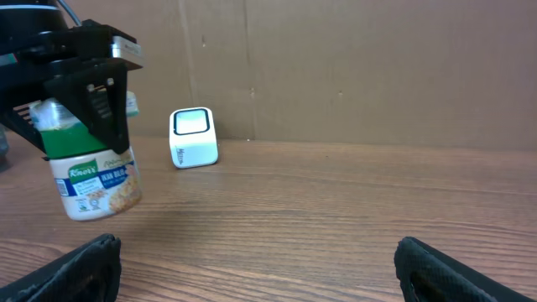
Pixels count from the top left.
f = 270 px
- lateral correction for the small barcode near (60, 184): left
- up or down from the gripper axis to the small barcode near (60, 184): down
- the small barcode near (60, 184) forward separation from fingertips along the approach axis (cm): 12.4
